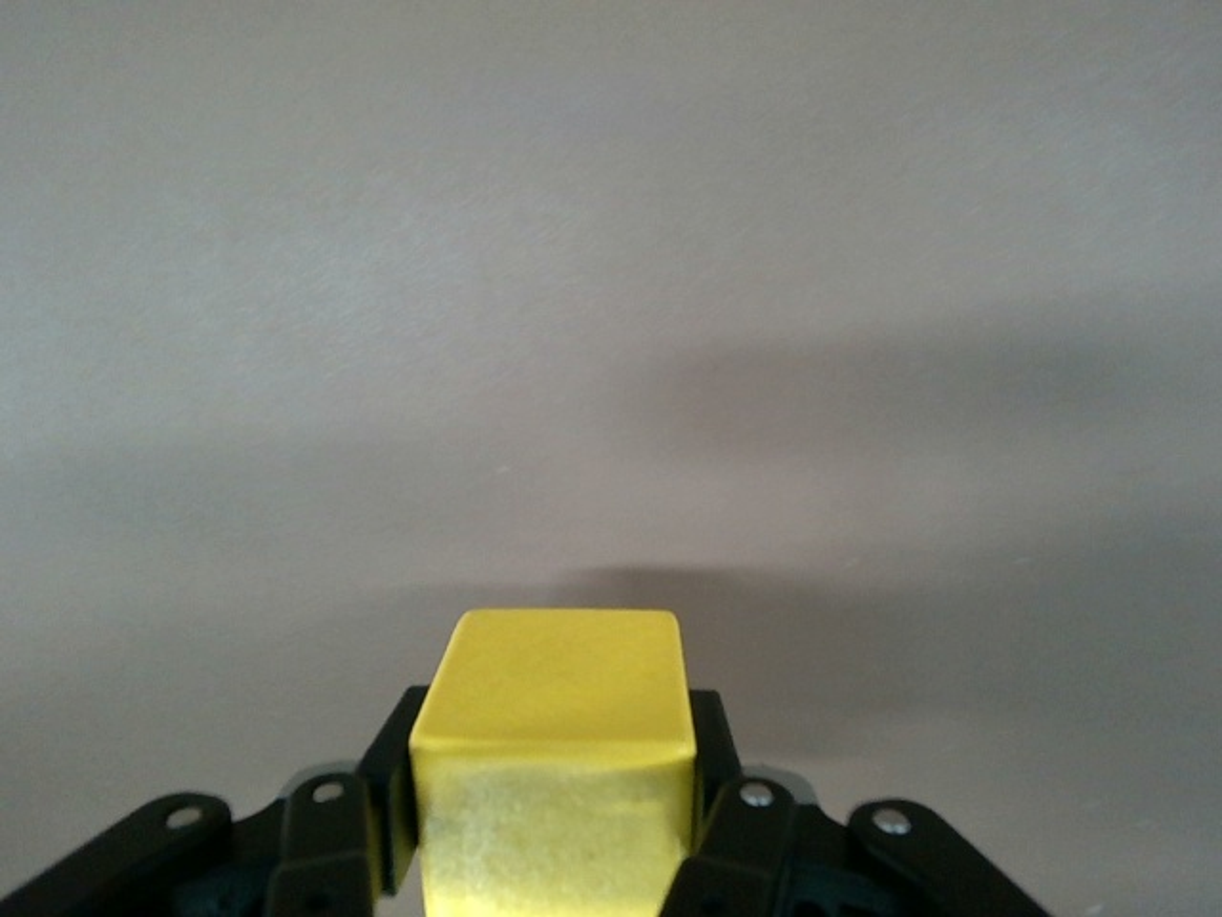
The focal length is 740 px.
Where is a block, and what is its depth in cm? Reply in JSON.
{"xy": [556, 747], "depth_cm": 12.1}
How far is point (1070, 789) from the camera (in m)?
0.212
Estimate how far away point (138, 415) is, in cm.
22.2
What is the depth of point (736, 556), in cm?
20.9
